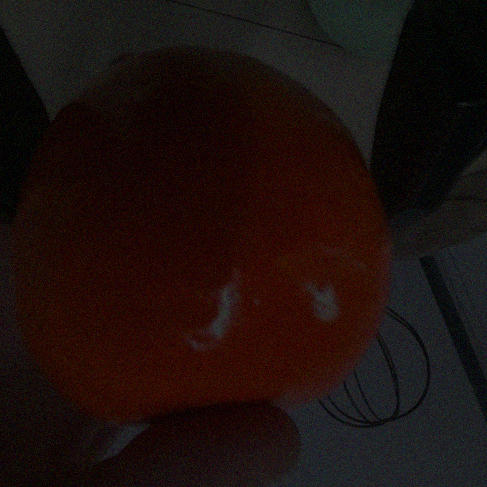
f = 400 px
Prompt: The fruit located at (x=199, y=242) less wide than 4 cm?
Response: No.

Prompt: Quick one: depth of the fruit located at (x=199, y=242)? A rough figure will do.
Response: Somewhere near 5 cm.

